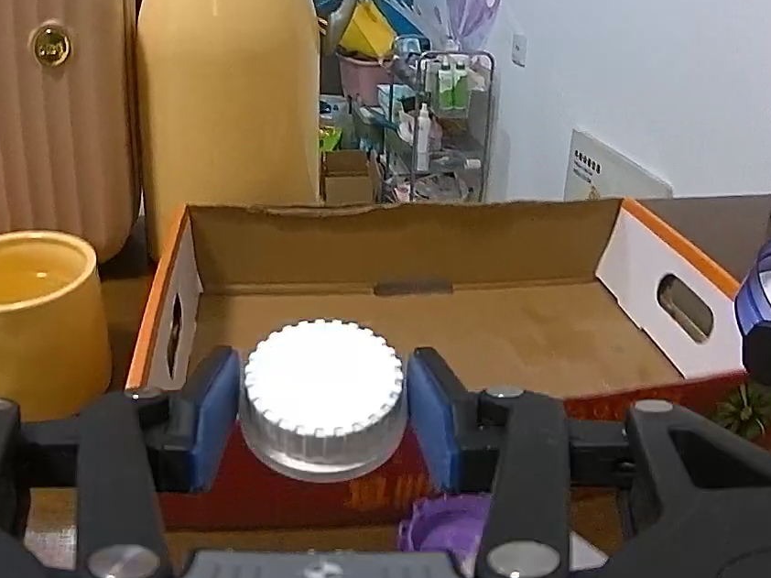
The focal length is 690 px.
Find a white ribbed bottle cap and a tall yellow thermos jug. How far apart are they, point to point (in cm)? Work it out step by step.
White ribbed bottle cap: at (320, 413), depth ≈ 13.7 cm
Tall yellow thermos jug: at (229, 40), depth ≈ 45.0 cm
Offset across the image ≈ 16.2 cm
Depth offset = 45.0 - 13.7 = 31.3 cm
Distance = √(offset across the image² + depth offset²) = √(16.2² + 31.3²) = 35.2 cm
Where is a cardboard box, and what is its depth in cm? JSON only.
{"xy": [591, 305], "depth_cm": 46.4}
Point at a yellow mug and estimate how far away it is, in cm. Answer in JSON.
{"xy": [20, 338], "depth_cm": 31.1}
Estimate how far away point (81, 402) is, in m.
0.345
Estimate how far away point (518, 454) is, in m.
0.086
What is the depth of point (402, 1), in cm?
237.2
